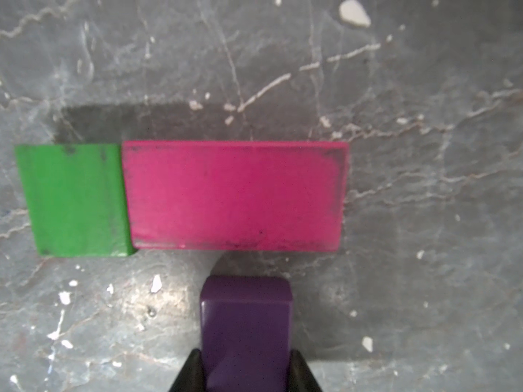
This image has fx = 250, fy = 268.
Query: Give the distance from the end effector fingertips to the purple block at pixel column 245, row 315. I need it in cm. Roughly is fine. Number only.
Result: 3
